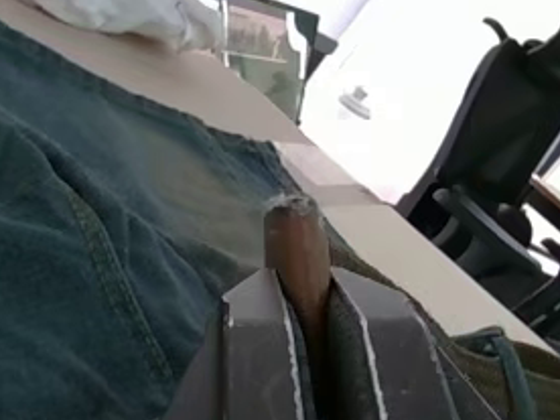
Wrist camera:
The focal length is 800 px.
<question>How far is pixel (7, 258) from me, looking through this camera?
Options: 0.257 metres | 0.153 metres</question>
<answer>0.257 metres</answer>
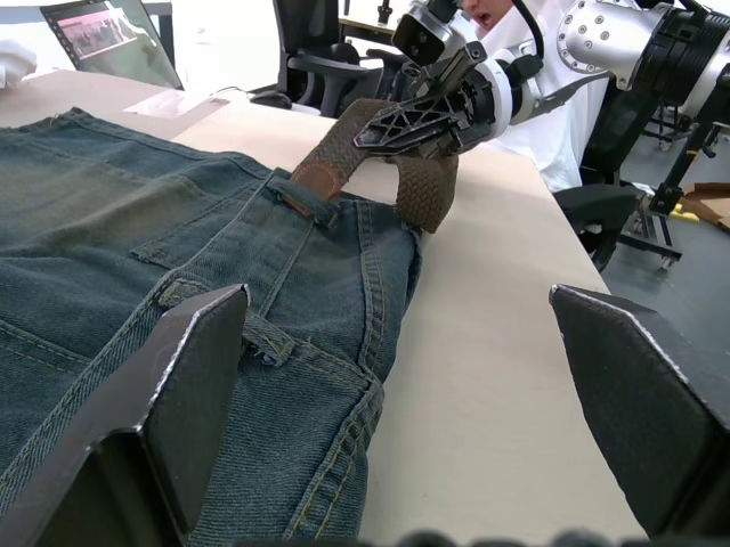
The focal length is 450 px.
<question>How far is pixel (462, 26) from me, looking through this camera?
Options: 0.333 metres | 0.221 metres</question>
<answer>0.333 metres</answer>
